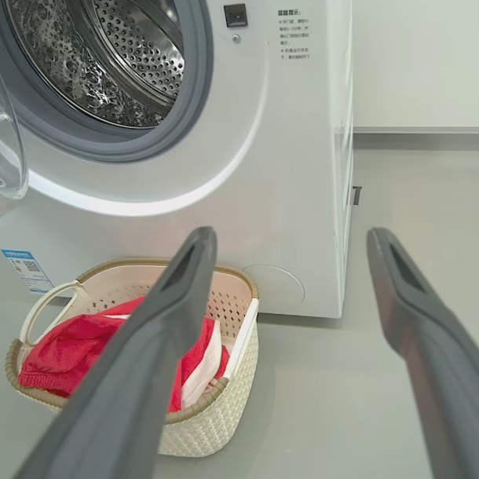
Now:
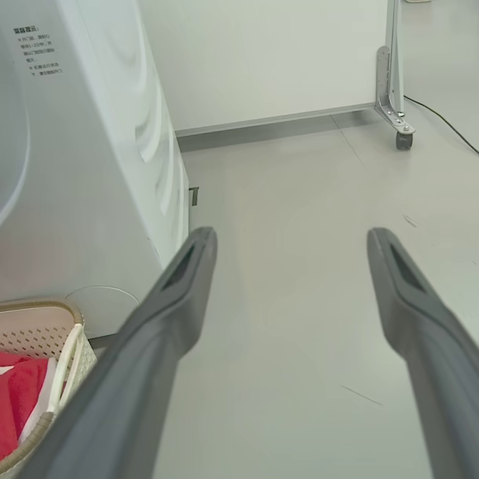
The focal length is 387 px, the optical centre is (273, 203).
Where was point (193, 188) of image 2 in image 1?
[356, 187]
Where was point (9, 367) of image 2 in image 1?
hidden
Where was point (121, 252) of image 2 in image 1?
[305, 240]
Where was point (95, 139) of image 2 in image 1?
[318, 127]
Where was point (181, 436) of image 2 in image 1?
[327, 437]
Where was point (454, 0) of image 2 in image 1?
out of view
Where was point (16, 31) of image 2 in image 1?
[279, 13]
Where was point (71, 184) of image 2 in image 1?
[282, 166]
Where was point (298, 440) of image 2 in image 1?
out of view
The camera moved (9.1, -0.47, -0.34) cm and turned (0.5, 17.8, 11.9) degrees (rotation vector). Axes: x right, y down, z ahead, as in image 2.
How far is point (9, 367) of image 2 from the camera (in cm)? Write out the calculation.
Same point in image 1: hidden, so can't triangulate
Depth ≈ 48.2 cm
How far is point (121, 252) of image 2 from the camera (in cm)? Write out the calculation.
Same point in image 1: (305, 240)
Lens distortion: small
Corrected for the turn = (305, 240) rotated by (-0.5, -17.8, -11.9) degrees = (192, 249)
Disparity in x = 192 - 121 = 71 px
Pixels from centre = 192 - 273 = -81 px
Depth = (focal length · move right - pixels from centre · move ahead) / disparity = (387 · 9.1 - (-81) · (-0.34)) / 71 = (3521.7 - 27.54) / 71 = 3494.16 / 71 = 49.2 cm
